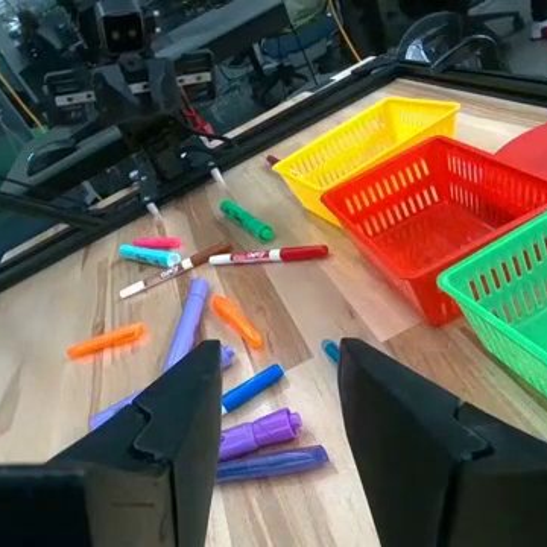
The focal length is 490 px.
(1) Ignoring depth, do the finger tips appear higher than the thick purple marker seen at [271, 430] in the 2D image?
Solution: Yes.
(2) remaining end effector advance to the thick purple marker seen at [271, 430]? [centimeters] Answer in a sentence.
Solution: Measured along the approach axis, the fingertips are short of the thick purple marker seen at [271, 430] by 14.6 cm.
